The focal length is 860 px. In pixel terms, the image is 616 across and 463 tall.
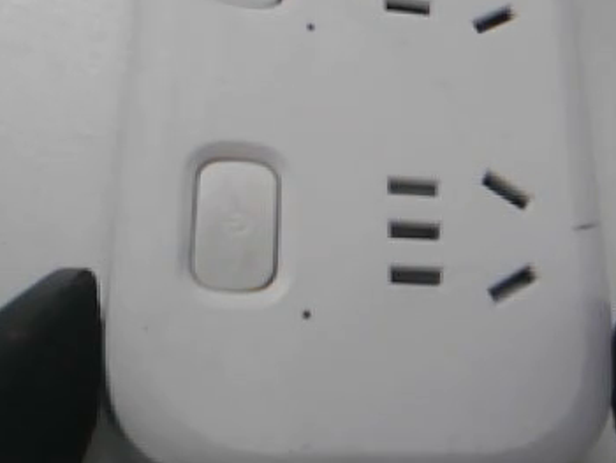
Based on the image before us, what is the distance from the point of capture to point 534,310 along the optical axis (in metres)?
0.12

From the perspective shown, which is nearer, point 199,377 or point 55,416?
point 55,416

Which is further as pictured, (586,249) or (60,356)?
(586,249)

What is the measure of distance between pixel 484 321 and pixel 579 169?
29 mm

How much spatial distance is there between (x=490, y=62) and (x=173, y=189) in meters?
0.05

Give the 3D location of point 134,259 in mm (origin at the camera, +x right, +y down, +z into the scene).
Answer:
(-22, 3, 114)

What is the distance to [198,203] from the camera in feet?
0.38

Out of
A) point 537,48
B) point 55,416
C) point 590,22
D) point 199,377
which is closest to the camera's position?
point 55,416

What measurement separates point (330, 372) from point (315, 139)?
32 mm

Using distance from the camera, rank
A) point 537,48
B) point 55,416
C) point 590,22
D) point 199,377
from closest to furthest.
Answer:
point 55,416 → point 199,377 → point 537,48 → point 590,22

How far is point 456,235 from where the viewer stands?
4.81 inches

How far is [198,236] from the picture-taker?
0.12m

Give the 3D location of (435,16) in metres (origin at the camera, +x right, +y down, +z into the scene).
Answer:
(0.020, -0.033, 0.131)

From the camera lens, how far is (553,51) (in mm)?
134

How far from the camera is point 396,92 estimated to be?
0.414 feet

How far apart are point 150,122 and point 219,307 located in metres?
0.03

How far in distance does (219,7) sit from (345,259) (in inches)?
1.62

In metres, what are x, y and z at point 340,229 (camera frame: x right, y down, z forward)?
(0.004, 0.000, 0.119)

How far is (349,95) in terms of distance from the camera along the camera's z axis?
124 millimetres

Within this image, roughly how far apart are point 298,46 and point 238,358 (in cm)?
4.5

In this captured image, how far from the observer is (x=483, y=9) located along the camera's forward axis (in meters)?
0.13

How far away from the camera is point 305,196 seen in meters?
0.12

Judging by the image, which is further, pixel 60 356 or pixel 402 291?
pixel 402 291
